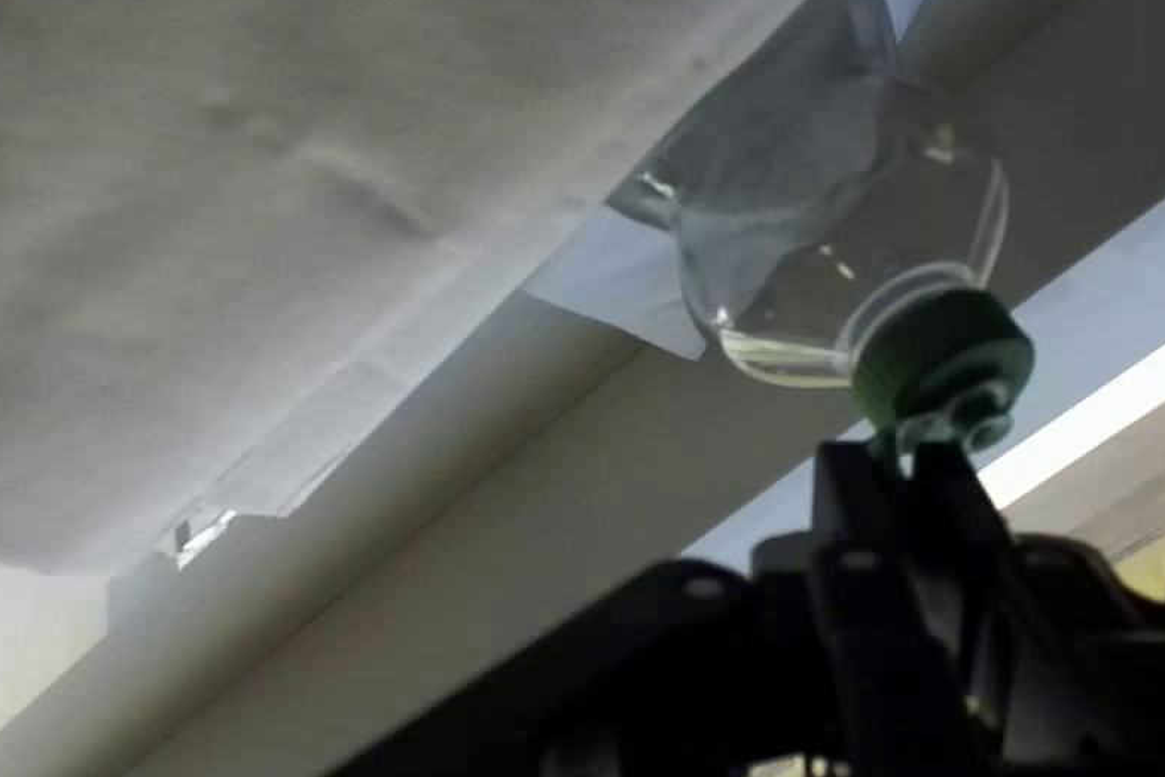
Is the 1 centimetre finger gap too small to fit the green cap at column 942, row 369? Yes.
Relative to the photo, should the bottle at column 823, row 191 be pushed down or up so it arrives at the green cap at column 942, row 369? Down.
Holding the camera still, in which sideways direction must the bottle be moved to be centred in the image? Left.
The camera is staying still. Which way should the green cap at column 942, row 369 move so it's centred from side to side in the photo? Left.
